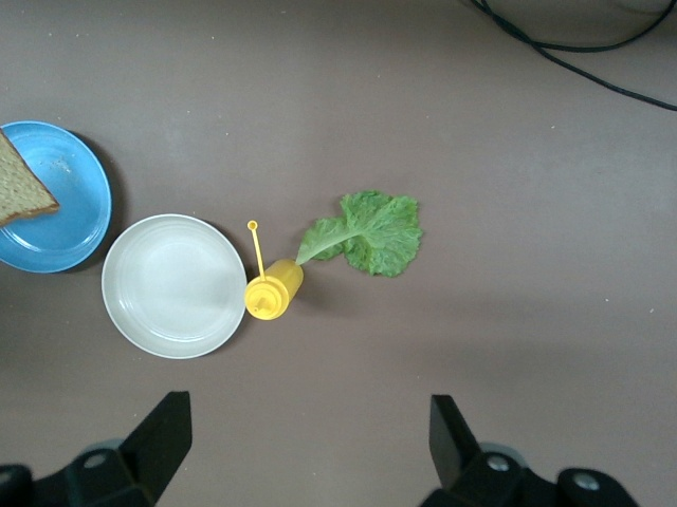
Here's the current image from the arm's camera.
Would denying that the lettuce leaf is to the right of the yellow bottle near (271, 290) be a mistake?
yes
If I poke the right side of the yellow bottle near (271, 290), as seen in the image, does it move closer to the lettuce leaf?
no
